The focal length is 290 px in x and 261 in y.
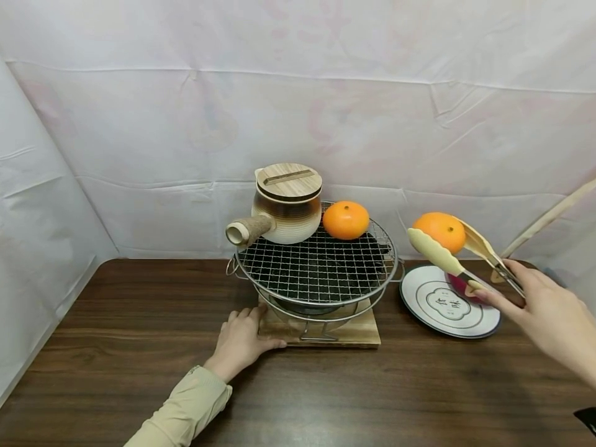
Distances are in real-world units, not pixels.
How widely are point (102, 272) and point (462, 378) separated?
74.7 cm

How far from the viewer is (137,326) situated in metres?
0.53

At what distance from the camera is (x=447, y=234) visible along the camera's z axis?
0.42 metres

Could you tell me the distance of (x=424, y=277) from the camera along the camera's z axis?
2.081 ft

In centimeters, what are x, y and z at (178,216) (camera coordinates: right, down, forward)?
(-24.2, -1.5, 56.5)

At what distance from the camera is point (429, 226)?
1.422ft

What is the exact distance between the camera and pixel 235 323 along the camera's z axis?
460mm

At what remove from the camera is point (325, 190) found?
55.8cm

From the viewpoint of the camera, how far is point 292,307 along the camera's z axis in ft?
1.67

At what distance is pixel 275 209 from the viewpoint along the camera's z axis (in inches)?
17.28

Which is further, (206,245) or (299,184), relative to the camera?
(206,245)

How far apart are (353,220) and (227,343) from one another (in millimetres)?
286

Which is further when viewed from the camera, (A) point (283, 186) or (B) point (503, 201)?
(B) point (503, 201)

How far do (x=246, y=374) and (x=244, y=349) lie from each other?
0.310 feet

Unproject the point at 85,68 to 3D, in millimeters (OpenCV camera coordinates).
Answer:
(-282, -229, 362)

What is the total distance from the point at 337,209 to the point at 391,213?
0.15 metres

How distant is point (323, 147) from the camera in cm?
48.4

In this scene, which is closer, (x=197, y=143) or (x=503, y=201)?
(x=197, y=143)

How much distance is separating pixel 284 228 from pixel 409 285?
333 mm

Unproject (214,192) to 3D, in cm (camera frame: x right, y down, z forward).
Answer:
(-15.5, -6.5, 52.8)

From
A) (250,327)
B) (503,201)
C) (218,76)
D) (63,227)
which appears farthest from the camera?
(503,201)

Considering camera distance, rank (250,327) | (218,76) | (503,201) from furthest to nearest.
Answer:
(503,201) → (250,327) → (218,76)

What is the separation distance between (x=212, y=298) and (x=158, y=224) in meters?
0.21
